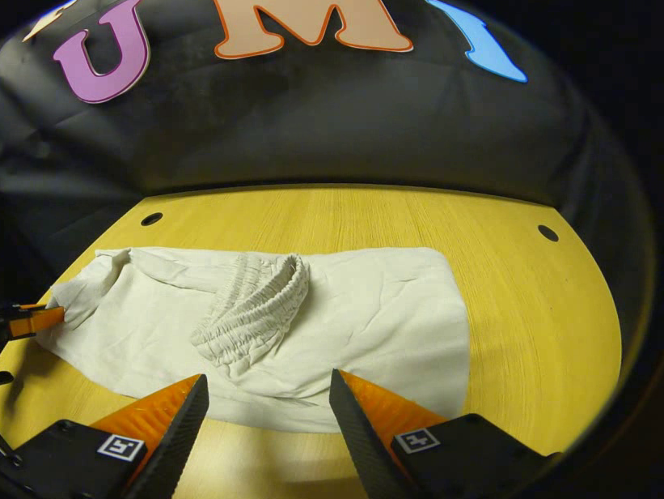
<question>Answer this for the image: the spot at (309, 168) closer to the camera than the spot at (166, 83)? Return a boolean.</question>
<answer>false</answer>
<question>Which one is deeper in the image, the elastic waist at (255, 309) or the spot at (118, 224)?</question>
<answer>spot at (118, 224)</answer>
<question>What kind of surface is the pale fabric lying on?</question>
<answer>A yellowish wooden tabletop</answer>
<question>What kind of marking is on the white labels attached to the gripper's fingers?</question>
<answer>Black-and-white square tag patterns</answer>
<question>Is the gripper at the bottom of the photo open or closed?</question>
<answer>Open</answer>
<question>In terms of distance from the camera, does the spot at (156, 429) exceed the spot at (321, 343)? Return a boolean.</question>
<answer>false</answer>
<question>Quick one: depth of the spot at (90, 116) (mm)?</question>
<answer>310</answer>
